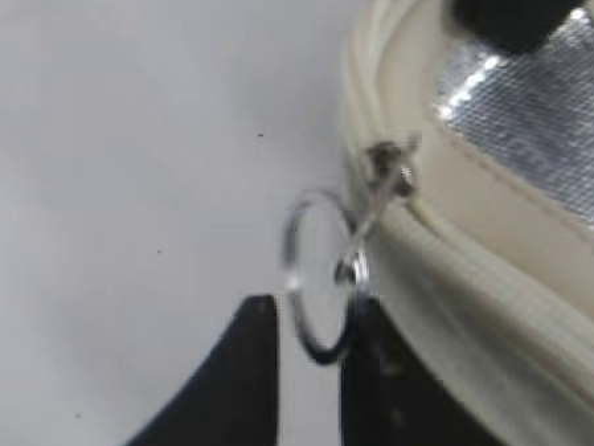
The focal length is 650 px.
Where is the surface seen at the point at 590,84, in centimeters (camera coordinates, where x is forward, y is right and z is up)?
(13.2, 6.0, 2.8)

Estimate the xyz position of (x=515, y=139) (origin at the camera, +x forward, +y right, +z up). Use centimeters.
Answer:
(12.8, 4.3, 1.6)

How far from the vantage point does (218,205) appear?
0.237m

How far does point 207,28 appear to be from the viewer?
272mm

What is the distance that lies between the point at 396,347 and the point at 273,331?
0.019 metres

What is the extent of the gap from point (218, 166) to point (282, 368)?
7.9cm

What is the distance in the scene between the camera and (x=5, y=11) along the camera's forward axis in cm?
28.0

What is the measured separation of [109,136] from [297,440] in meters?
0.132

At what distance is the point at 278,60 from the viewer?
26.4 centimetres

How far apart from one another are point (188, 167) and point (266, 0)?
0.087 meters

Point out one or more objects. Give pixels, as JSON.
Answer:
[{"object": "round ring", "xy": [324, 291]}]

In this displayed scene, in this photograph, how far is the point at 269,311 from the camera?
110 millimetres

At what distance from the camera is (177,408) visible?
8.3 centimetres

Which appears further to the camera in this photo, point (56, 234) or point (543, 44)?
point (56, 234)

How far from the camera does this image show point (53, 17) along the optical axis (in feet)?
0.912

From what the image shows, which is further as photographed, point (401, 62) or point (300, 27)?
point (300, 27)

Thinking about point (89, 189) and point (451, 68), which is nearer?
point (451, 68)

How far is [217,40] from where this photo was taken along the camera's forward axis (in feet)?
0.882
